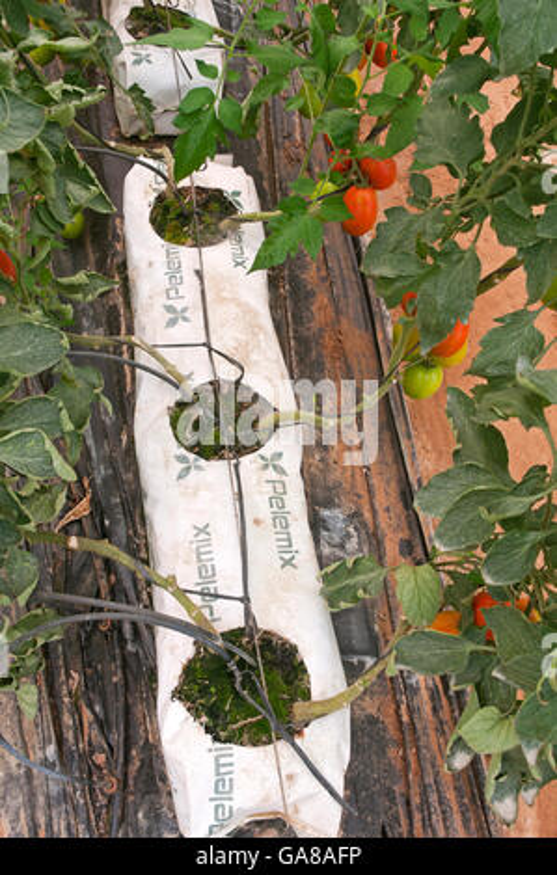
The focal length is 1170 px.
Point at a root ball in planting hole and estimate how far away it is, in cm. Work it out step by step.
Location: (228, 700)
Edges: (185, 706), (304, 669)
Size in the image = sqrt((304 - 185)^2 + (706 - 669)^2) = 125 px
Real size: about 11.6 cm
Distance = focal length * real size / size in the image = 1170 * 11.6 / 125 = 108.6 cm
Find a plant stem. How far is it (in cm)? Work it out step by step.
Location: (127, 563)
Edges: (27, 531), (218, 633)
Size in the image = sqrt((218 - 27)^2 + (633 - 531)^2) = 217 px
Real size: about 20.3 cm
Distance = focal length * real size / size in the image = 1170 * 20.3 / 217 = 109.5 cm
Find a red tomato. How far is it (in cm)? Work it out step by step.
Location: (479, 615)
Edges: (481, 592), (487, 639)
Size in the image = sqrt((487 - 481)^2 + (639 - 592)^2) = 47 px
Real size: about 4.2 cm
Distance = focal length * real size / size in the image = 1170 * 4.2 / 47 = 104.6 cm
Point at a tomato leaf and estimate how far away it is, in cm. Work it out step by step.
Location: (433, 652)
Edges: (395, 652), (470, 652)
Size in the image = 470 - 395 = 75 px
Real size: about 6.0 cm
Distance = focal length * real size / size in the image = 1170 * 6.0 / 75 = 93.6 cm
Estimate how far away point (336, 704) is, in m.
1.072
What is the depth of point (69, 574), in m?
1.197
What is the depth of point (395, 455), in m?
1.305
